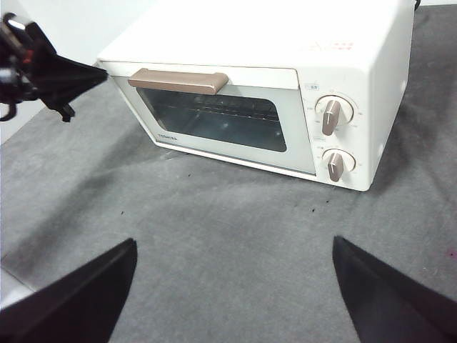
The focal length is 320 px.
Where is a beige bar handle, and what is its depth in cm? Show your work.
Pixel: (189, 82)
Endpoints: (177, 91), (178, 72)
Size in the image = √((178 − 177)² + (91 − 72)²) = 19 px
True size ≈ 2.3 cm
Depth = focal length × true size ÷ size in the image = 320 × 2.3 ÷ 19 = 38.7 cm
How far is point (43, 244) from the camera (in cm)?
53.3
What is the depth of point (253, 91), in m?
0.347
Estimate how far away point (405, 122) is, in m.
0.470
